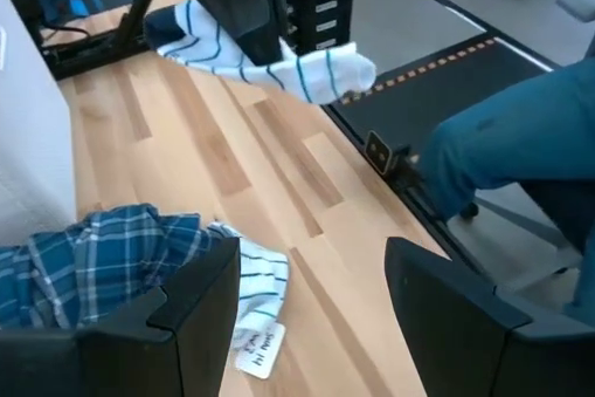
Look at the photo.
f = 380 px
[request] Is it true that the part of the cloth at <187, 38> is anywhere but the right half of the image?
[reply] yes
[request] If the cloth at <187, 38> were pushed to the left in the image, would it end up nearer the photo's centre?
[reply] no
